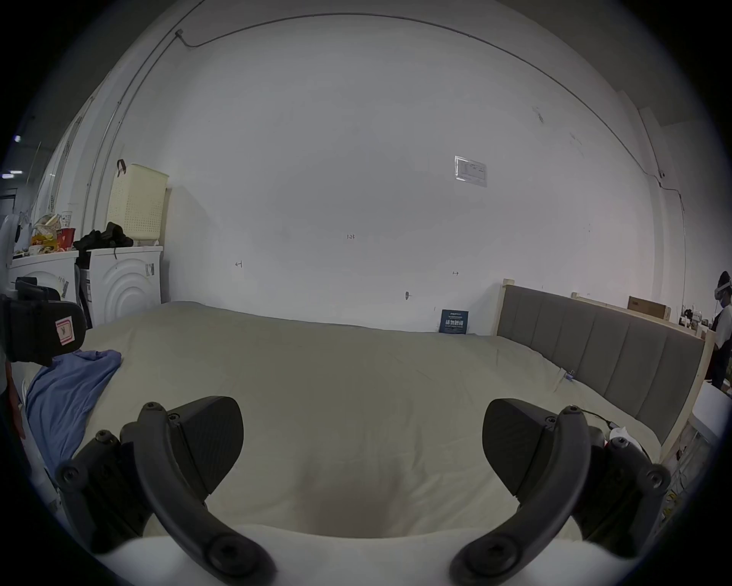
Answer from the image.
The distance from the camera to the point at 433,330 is 121 cm.
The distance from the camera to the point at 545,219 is 112 cm.
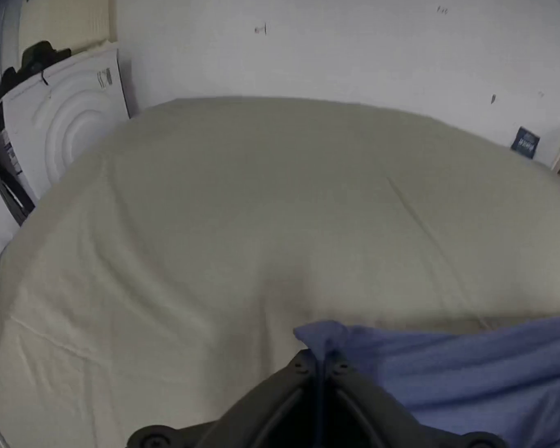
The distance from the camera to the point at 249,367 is 16 cm.
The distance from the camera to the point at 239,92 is 88 cm.
